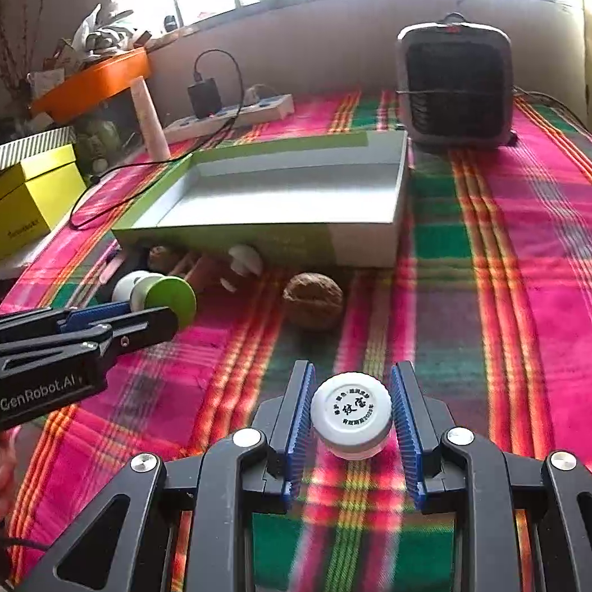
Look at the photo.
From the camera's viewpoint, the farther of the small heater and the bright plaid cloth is the small heater.
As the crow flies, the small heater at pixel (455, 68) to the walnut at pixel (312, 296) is 10.2 inches.
